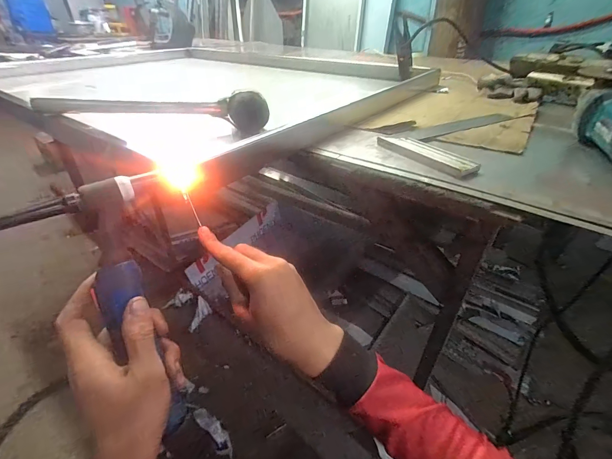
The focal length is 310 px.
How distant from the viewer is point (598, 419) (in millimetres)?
861

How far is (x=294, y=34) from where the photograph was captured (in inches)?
90.11

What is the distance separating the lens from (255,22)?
7.864 feet

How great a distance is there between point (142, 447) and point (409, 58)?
98.7 cm

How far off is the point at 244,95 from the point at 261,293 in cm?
33.8

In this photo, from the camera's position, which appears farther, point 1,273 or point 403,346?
point 1,273

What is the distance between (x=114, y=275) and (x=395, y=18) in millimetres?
2177

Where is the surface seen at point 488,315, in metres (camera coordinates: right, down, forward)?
(0.646, 0.304, 1.101)

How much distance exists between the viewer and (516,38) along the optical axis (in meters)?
1.600

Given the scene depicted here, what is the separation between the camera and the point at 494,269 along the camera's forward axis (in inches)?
54.67

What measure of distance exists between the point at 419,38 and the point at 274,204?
1131mm

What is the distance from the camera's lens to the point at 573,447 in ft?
2.733

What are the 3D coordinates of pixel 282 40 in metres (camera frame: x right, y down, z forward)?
(-0.179, -1.429, 2.360)

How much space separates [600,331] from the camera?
3.466ft

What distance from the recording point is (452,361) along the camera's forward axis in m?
1.069

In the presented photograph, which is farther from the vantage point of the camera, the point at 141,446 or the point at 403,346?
the point at 403,346

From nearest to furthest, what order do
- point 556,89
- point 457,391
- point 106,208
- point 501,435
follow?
point 106,208 < point 556,89 < point 501,435 < point 457,391

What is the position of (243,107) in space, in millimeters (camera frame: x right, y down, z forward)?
(-100, -196, 500)

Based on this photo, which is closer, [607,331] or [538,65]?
[538,65]

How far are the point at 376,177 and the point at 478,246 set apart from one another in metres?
0.166

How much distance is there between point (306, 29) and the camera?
2043mm

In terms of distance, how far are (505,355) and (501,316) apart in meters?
0.129

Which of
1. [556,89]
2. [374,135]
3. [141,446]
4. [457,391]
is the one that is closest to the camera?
[141,446]
